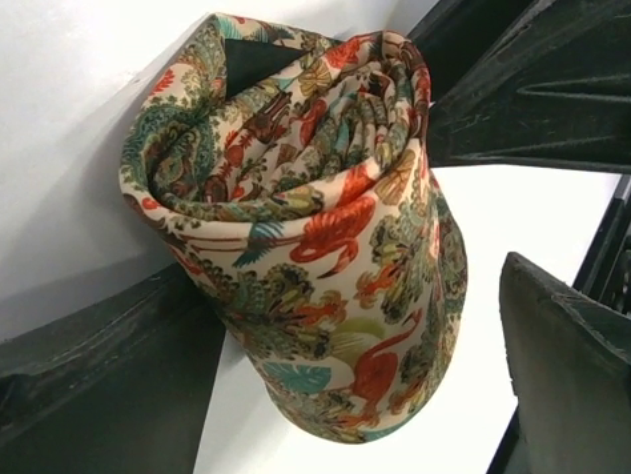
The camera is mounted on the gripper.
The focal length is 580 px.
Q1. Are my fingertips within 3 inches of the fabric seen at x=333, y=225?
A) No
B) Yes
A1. B) Yes

